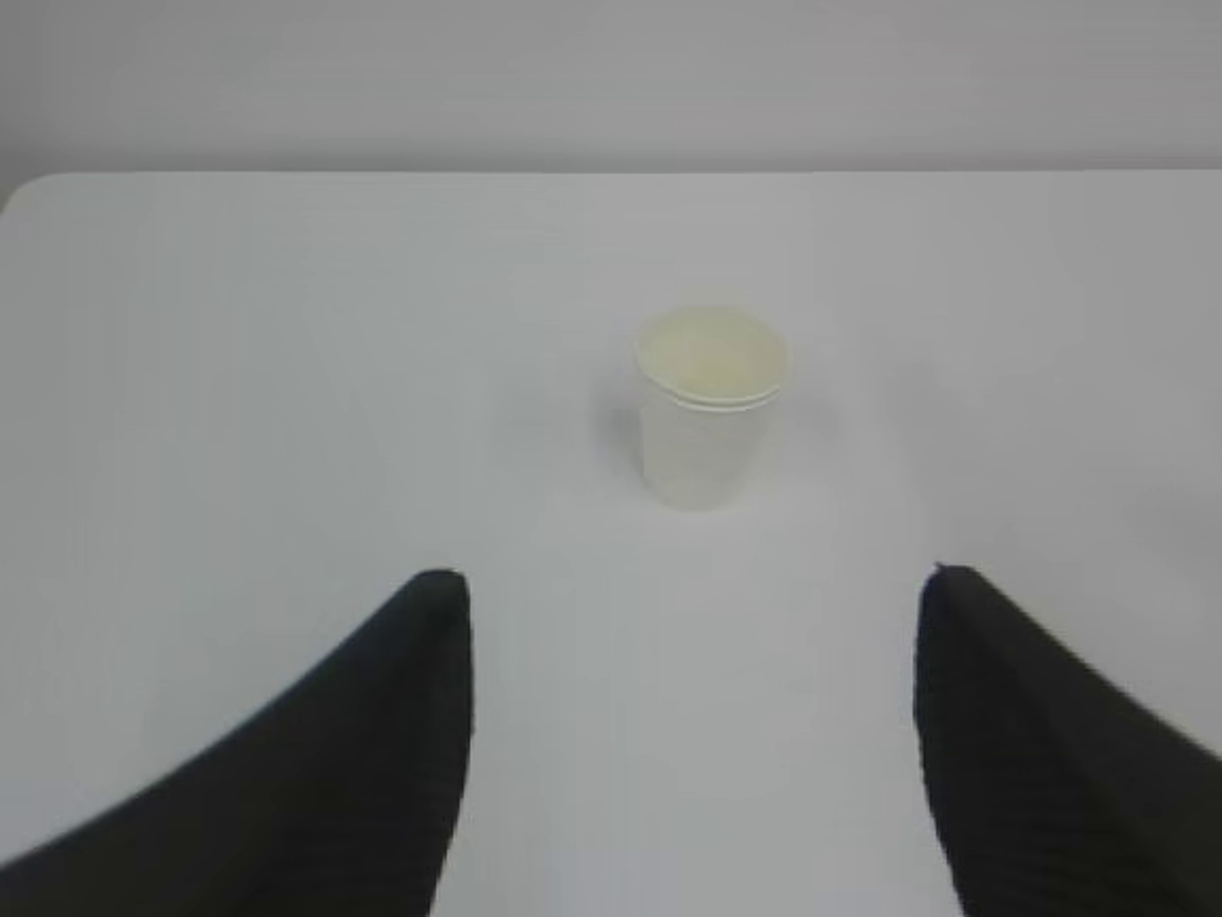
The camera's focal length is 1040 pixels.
> What would a ruler say the paper cup is, lengthwise? I need it in m.
around 0.099 m
> The paper cup: how wide? I need it in m.
around 0.062 m
> What's the depth of the paper cup in this frame? I need it in m.
around 0.514 m
